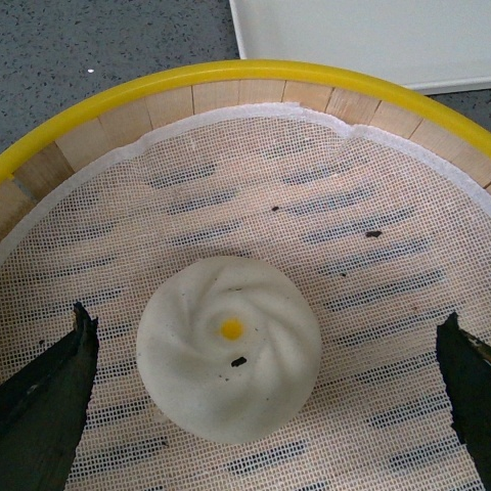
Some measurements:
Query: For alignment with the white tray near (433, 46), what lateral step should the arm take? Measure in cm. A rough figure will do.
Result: right by 11
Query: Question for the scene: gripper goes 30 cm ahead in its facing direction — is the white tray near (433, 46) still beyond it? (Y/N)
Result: N
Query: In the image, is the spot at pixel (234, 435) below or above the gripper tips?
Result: below
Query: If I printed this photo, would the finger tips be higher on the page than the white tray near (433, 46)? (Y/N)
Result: N
